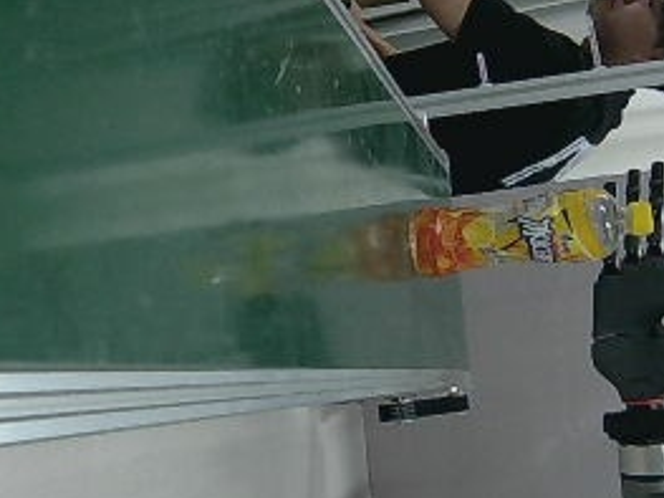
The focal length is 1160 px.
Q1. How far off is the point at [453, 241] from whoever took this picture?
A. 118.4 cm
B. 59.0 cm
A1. A

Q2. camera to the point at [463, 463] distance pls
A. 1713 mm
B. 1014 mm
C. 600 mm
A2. A

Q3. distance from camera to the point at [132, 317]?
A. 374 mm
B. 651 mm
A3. A

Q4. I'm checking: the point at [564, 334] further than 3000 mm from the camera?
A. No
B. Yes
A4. A

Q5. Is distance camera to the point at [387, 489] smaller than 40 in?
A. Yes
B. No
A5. B

